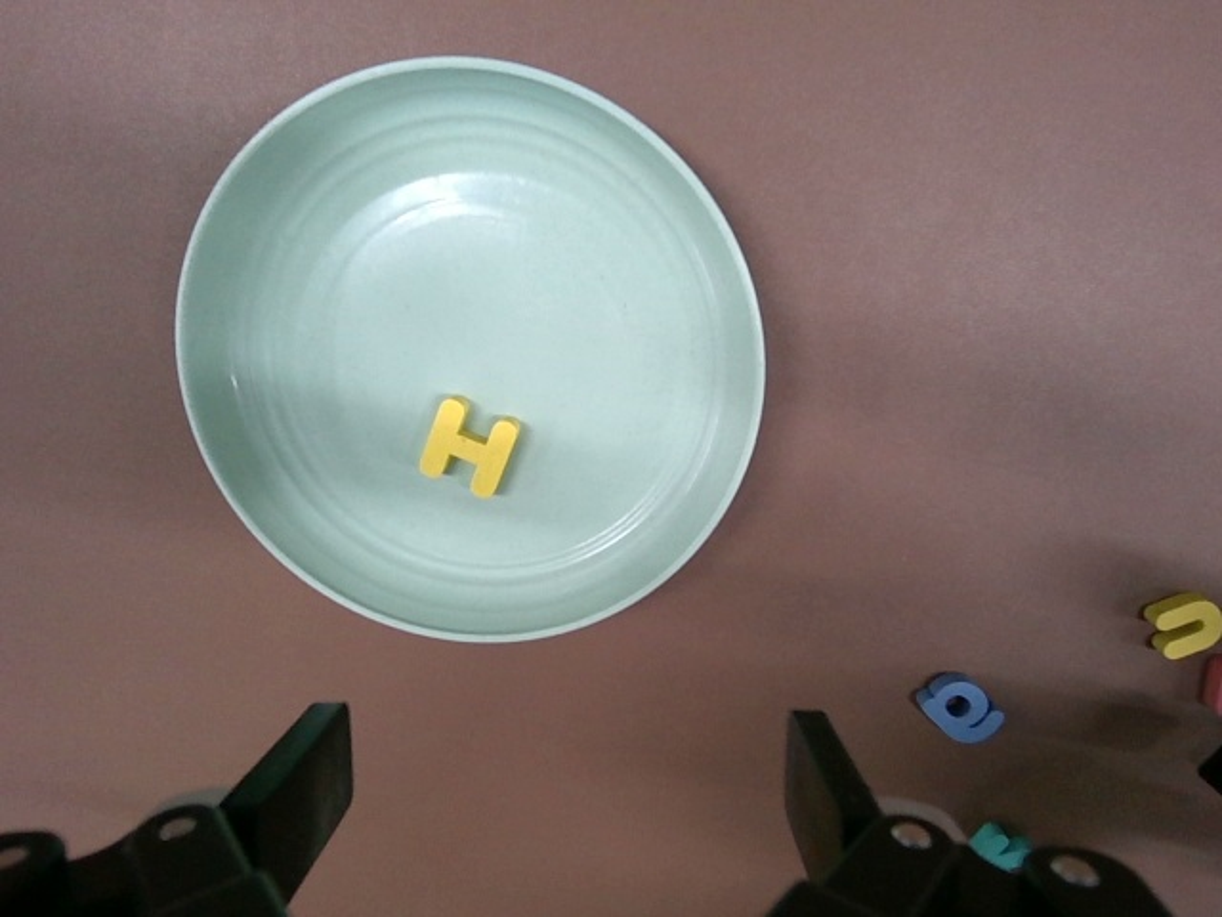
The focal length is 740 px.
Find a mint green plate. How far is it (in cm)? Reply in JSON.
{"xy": [287, 191], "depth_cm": 24.5}
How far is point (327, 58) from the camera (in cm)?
24.3
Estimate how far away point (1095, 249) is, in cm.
25.6
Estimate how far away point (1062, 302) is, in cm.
26.2
